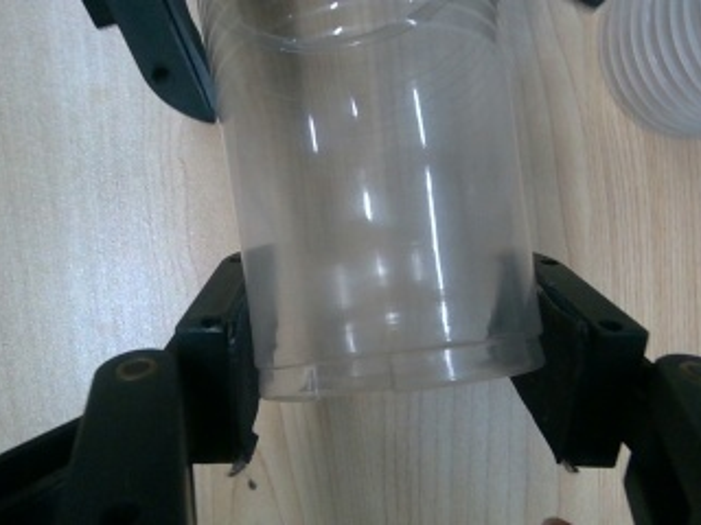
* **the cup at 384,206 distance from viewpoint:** 7.7cm
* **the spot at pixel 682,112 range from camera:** 15.9cm
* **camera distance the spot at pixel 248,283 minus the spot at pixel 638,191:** -9.8cm
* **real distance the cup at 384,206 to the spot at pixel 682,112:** 13.8cm
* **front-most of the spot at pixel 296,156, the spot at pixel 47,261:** the spot at pixel 296,156
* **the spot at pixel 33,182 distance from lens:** 14.4cm
